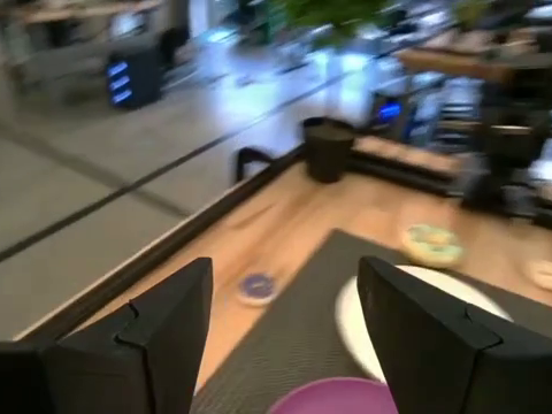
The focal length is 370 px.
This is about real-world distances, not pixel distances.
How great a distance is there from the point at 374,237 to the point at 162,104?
3356 millimetres

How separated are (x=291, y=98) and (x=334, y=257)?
349.3 cm

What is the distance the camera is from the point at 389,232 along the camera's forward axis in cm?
60.6

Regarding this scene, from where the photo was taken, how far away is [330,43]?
584 millimetres

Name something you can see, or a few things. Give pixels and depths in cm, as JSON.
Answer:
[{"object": "purple-blue donut", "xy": [258, 289], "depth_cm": 47.7}]

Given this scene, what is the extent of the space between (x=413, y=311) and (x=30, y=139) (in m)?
3.253

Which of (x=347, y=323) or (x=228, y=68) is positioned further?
(x=228, y=68)

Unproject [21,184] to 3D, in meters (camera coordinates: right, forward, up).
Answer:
(-1.547, 2.162, 0.136)

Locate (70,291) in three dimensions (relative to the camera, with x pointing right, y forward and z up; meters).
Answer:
(-0.860, 1.502, -0.354)

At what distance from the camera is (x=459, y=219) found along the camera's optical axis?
651 millimetres

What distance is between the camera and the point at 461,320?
6.8 cm

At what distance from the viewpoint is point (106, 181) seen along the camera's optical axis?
2.272m

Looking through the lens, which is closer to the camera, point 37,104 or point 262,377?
point 262,377

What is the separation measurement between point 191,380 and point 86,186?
2409mm

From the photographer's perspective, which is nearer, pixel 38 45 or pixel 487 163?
pixel 487 163

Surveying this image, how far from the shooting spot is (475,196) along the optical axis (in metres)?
0.675

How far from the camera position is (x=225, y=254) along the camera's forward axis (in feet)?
1.752

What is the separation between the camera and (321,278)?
507mm
